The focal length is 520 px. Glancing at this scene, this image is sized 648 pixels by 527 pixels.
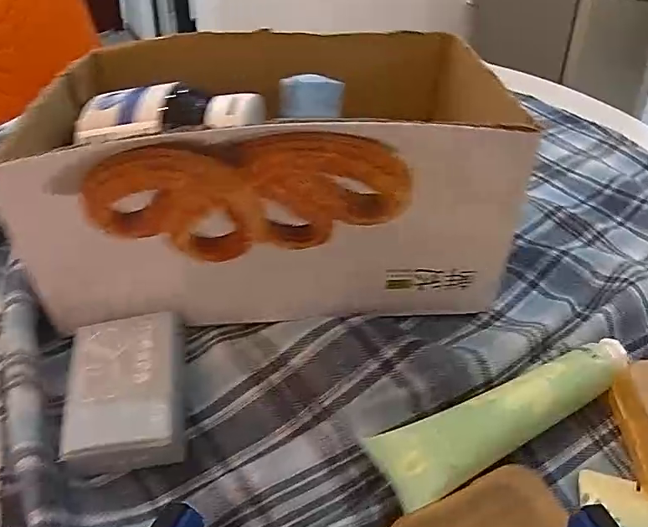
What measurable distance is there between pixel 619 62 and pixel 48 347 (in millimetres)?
1983

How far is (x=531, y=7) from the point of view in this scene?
152.0cm

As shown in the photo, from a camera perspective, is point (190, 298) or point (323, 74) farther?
point (323, 74)

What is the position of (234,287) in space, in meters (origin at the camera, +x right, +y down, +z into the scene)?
(-0.037, 0.009, 0.211)

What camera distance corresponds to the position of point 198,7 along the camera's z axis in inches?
62.94

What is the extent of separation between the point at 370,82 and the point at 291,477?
215 mm

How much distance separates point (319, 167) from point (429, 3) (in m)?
1.827

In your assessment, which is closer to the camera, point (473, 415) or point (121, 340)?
point (473, 415)

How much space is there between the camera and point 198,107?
219 millimetres

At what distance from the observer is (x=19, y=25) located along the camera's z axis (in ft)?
2.859

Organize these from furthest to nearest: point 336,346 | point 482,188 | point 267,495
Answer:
point 336,346
point 482,188
point 267,495

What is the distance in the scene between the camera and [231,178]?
17.7 centimetres

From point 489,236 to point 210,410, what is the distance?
0.130m

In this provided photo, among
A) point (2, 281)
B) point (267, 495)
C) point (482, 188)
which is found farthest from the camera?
point (2, 281)

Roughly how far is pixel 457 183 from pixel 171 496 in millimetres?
153

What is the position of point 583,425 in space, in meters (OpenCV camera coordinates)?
(0.105, 0.062, 0.181)

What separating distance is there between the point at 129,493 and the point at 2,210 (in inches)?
4.69

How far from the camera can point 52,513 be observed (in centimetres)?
14.1

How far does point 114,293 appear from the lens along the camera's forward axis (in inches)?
8.18

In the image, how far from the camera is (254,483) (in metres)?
0.160

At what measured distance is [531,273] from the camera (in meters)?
0.249

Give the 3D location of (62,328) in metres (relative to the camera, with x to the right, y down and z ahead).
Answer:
(-0.124, 0.025, 0.219)

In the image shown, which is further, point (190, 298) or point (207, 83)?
point (207, 83)
